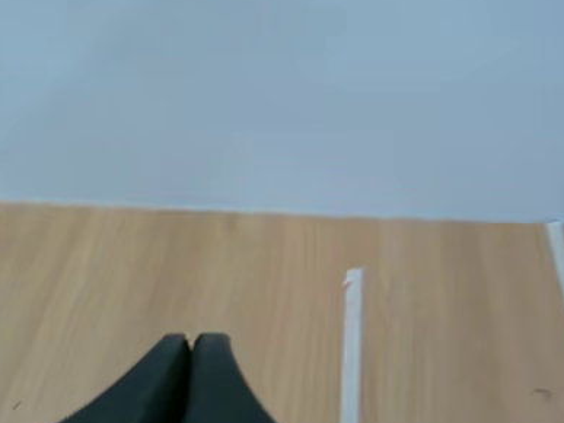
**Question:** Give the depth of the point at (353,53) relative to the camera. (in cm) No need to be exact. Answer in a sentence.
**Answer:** Looking through the camera, the point at (353,53) is about 38 cm away.

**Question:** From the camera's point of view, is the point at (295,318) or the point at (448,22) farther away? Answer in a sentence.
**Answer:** Comparing how far the point at (448,22) and the point at (295,318) are from the camera, the farther is the point at (295,318).

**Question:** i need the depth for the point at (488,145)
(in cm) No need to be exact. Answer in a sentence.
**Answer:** The camera is separated from the point at (488,145) by 43 cm.

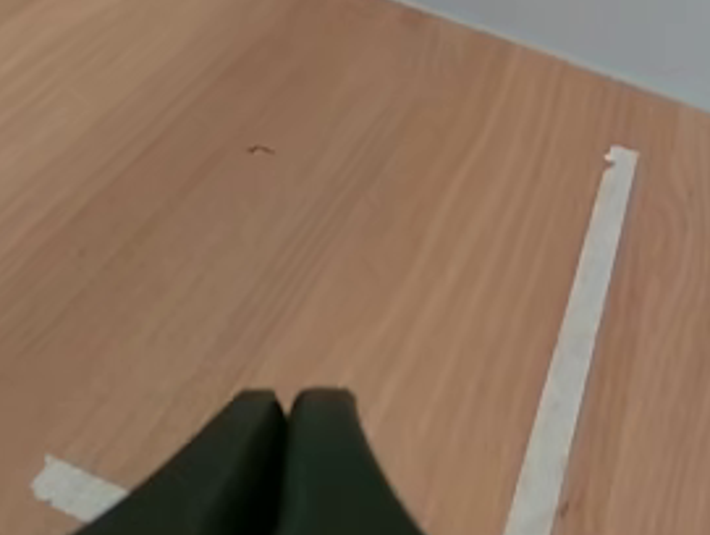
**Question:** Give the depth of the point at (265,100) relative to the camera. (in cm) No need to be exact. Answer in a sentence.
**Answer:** Looking through the camera, the point at (265,100) is about 40 cm away.

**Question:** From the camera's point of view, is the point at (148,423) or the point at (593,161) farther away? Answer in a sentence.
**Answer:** Comparing how far the point at (593,161) and the point at (148,423) are from the camera, the farther is the point at (593,161).

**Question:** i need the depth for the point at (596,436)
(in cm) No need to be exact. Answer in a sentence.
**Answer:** The camera is separated from the point at (596,436) by 30 cm.

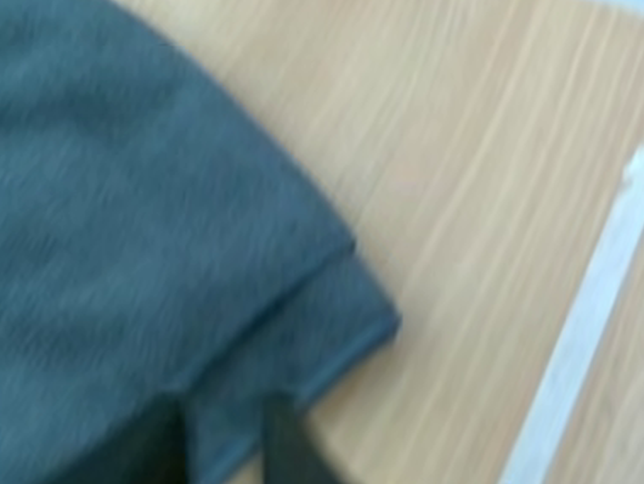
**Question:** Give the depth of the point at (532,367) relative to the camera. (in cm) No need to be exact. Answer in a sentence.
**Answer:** Looking through the camera, the point at (532,367) is about 22 cm away.

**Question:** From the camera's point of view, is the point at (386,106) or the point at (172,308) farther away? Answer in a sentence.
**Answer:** Comparing how far the point at (172,308) and the point at (386,106) are from the camera, the farther is the point at (386,106).

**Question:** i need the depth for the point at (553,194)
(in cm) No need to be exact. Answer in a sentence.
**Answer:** The camera is separated from the point at (553,194) by 24 cm.

